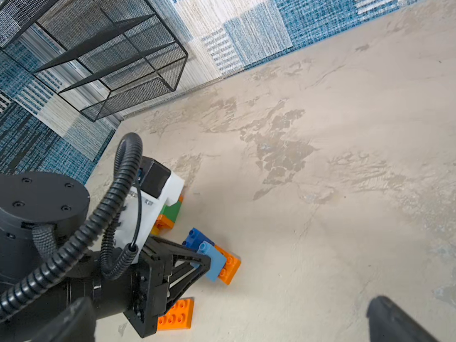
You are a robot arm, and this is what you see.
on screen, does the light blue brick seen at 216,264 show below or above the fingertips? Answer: Above.
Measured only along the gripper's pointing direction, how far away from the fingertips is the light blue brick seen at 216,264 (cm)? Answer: 20.8 centimeters.
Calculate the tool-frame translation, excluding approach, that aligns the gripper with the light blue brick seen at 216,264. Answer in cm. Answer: Left: 2.2 centimeters, down: 19.2 centimeters.
